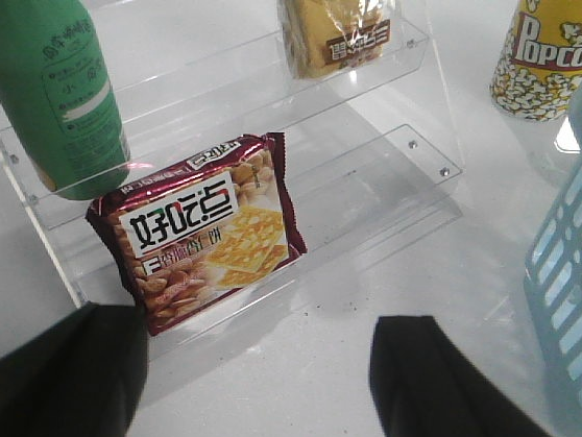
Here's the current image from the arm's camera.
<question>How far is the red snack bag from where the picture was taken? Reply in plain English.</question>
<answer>0.354 m.</answer>
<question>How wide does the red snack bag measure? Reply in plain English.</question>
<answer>Roughly 0.133 m.</answer>
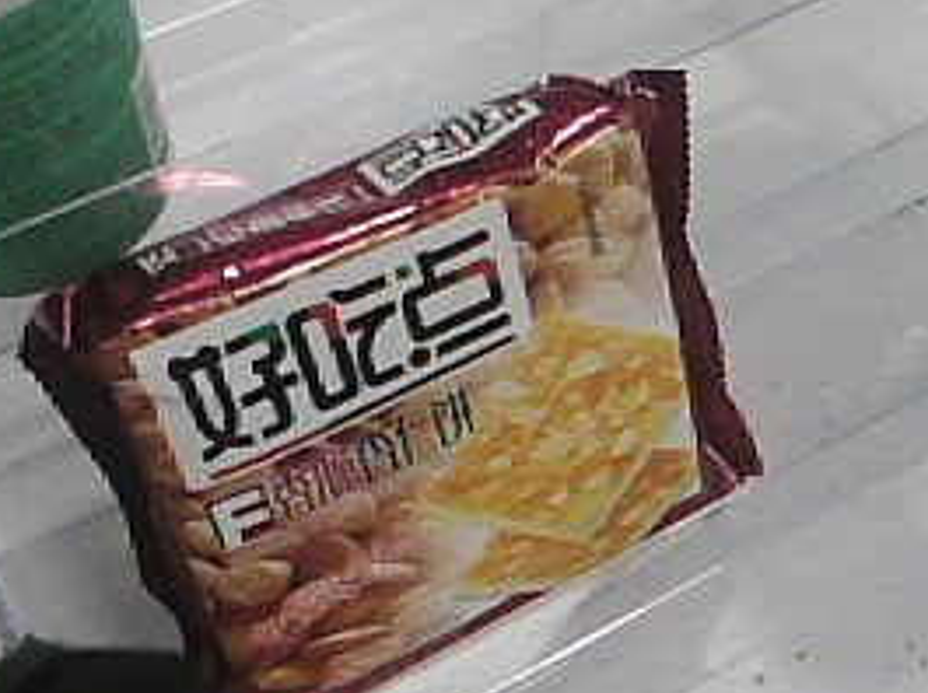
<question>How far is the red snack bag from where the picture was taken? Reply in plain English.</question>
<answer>0.354 m.</answer>
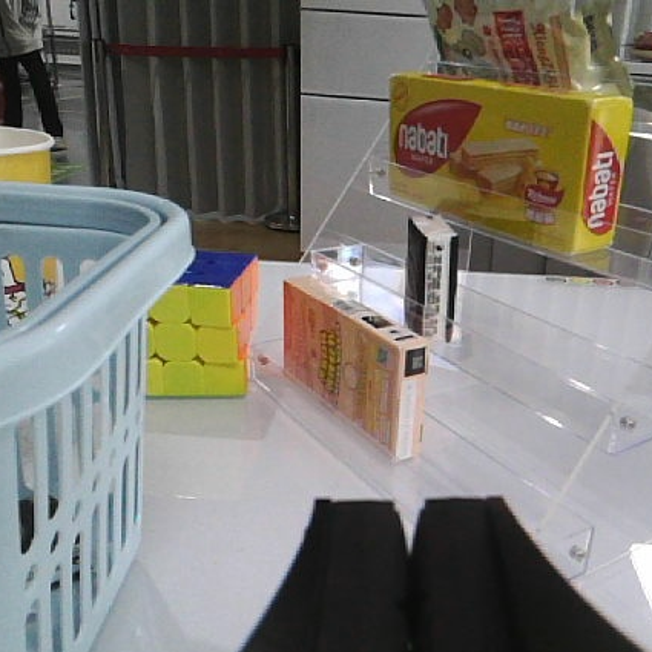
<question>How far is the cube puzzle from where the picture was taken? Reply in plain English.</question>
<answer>0.545 m.</answer>
